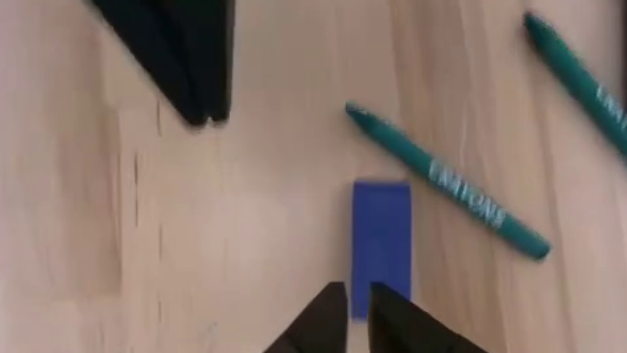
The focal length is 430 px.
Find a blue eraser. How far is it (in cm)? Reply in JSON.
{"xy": [382, 226], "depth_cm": 15.0}
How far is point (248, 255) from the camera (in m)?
0.16
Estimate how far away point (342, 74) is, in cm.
16.1
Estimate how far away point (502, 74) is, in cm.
15.8
